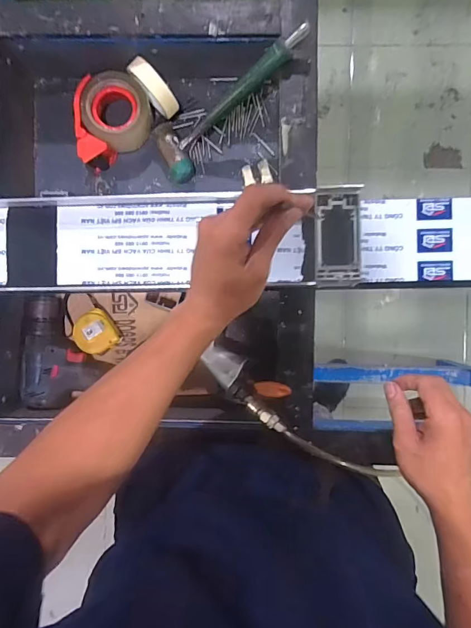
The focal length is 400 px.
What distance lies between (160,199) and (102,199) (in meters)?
0.073

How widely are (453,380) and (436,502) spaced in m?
0.874

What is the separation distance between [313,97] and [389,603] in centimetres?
56.9

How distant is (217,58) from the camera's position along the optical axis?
0.672 metres

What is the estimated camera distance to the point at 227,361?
1.941 ft

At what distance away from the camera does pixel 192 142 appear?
0.673 m

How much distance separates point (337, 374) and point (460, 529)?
828 millimetres

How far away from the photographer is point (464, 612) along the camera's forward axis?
343 millimetres

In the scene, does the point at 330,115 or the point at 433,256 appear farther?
the point at 330,115

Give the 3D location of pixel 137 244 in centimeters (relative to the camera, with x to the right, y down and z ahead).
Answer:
(-12.5, -9.0, 51.1)

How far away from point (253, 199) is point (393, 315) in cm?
115.6

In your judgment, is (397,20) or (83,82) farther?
(397,20)

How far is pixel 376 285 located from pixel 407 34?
1332 millimetres

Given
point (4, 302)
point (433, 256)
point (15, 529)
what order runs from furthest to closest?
1. point (4, 302)
2. point (433, 256)
3. point (15, 529)

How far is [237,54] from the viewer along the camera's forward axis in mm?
671

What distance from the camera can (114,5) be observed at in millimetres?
563

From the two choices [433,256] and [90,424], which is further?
[433,256]

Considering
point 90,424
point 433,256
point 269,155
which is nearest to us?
point 90,424

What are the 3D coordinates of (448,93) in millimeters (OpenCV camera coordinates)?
(725, -750, 1361)

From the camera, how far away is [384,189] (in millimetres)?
1337

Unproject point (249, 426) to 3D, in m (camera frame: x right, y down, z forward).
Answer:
(0.020, 0.163, 0.576)

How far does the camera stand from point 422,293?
4.420 feet

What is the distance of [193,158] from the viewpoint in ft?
2.219
